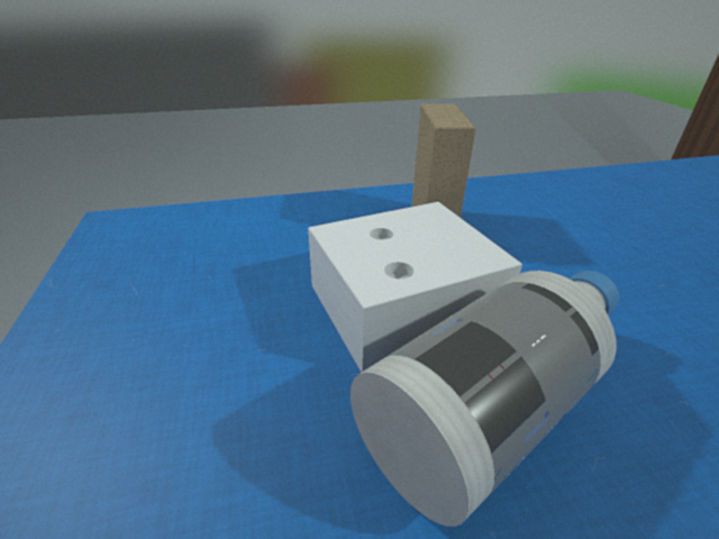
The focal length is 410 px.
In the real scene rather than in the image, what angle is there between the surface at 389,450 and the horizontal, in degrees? 90°
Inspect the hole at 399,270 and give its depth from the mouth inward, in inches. 0.3 inches
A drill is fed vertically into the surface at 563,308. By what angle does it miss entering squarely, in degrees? 18°
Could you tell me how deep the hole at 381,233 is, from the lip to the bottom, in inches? 0.3 inches
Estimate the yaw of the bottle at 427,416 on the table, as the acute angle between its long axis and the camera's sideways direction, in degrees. 39°
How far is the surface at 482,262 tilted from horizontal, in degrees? 0°
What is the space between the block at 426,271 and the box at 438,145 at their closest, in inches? 0.6 inches
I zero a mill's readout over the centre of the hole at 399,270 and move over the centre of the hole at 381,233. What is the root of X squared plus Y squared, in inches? 1.7 inches
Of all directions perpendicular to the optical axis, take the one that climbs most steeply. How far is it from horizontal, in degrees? 55°
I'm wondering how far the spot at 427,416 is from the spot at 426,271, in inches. 4.4 inches
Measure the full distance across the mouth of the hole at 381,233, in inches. 0.6 inches
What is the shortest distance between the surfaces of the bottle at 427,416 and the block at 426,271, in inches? 0.2 inches
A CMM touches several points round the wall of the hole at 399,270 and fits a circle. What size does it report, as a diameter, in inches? 0.7 inches
